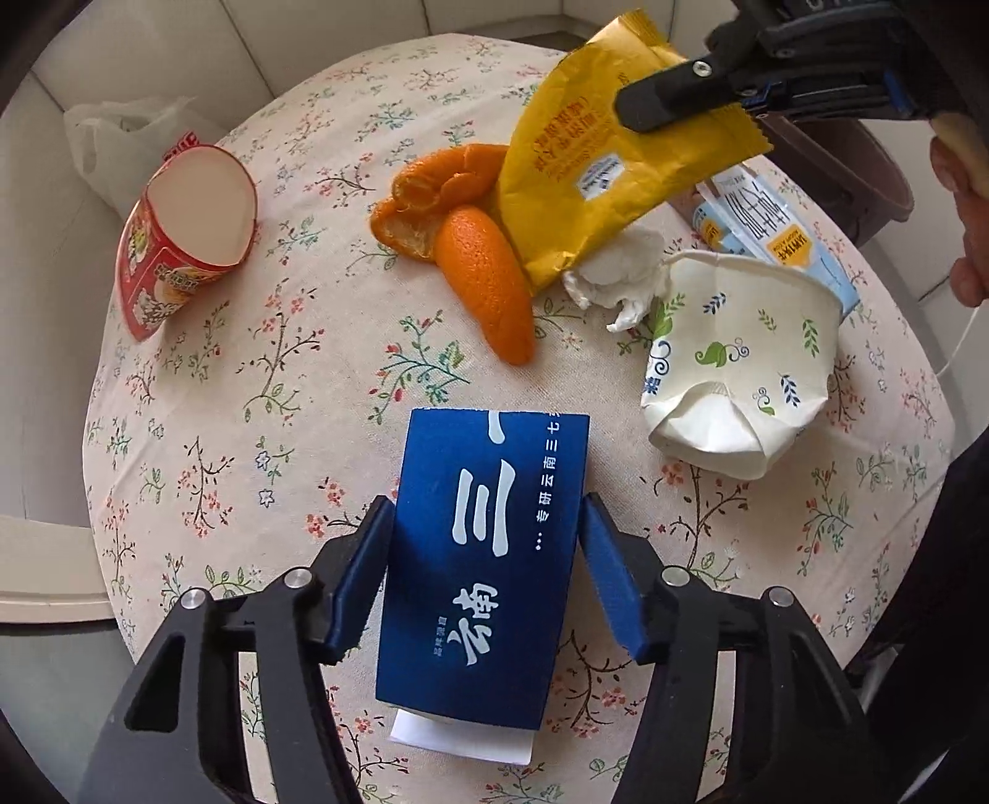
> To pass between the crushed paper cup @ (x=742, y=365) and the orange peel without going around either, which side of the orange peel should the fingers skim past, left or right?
right
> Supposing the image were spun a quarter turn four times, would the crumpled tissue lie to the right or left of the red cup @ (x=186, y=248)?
right
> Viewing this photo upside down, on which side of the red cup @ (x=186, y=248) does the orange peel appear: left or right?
left
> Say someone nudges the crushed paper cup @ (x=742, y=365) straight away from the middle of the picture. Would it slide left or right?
right
